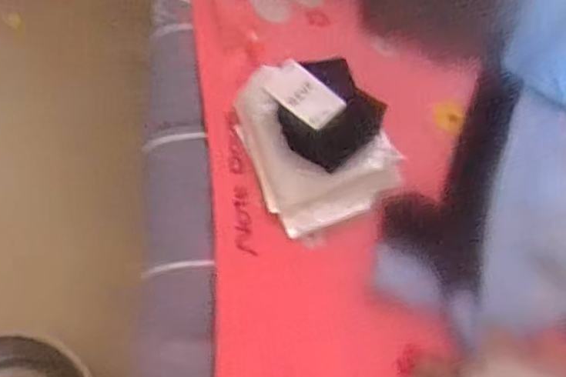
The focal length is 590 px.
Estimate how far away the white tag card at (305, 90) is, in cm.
59.9
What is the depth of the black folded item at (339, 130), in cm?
60.6
